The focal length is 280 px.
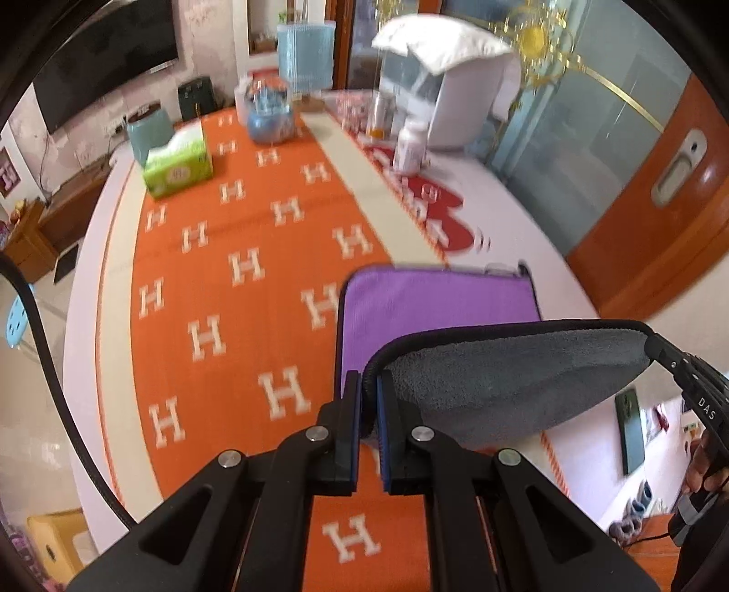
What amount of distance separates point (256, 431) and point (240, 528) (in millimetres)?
233

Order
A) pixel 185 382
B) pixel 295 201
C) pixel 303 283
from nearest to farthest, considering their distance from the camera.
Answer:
pixel 185 382 → pixel 303 283 → pixel 295 201

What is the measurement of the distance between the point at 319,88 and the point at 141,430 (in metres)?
0.746

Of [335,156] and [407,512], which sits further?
[335,156]

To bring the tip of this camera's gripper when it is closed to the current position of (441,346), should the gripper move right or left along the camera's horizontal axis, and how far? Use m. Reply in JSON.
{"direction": "right", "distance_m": 0.038}

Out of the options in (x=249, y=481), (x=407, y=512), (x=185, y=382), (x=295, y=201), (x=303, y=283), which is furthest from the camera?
(x=295, y=201)

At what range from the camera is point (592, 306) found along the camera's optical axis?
0.386 m

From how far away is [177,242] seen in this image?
14.05 inches

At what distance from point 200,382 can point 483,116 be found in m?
0.694

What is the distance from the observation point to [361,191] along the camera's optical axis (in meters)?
0.436

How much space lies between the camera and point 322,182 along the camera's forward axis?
0.437 metres

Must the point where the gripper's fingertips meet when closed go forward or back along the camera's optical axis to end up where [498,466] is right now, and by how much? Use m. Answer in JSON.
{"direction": "back", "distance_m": 0.070}

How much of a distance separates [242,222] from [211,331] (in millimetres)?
176

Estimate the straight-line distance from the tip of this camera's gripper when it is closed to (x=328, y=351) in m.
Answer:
0.180

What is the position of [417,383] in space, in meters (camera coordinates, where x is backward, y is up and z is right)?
(-0.128, -0.036, 0.026)

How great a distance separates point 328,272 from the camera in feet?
1.163

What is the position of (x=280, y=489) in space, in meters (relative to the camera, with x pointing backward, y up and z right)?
(-0.054, -0.043, -0.019)

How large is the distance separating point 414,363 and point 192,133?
0.567 m

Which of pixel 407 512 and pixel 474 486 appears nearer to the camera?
pixel 474 486

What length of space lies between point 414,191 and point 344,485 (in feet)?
1.549

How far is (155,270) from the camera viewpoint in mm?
331

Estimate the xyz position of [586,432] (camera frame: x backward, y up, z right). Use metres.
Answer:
(-0.277, -0.180, 0.323)

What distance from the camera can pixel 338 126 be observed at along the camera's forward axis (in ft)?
1.784

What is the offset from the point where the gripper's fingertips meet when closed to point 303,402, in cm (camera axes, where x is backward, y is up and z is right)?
(-14.7, -6.3, -6.1)

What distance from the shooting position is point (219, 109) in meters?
1.324

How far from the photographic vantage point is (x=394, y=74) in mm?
462

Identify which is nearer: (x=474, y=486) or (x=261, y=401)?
(x=474, y=486)
